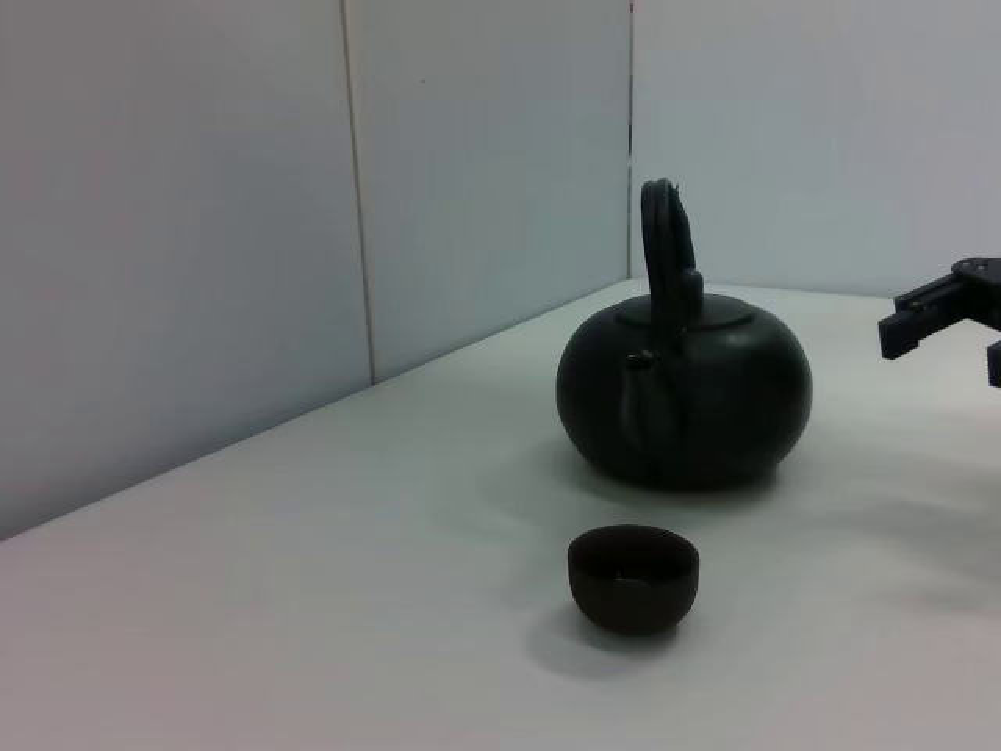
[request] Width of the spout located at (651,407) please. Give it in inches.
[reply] 1.1
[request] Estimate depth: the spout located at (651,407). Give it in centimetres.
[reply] 43.4
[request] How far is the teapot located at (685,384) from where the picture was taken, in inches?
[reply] 17.9
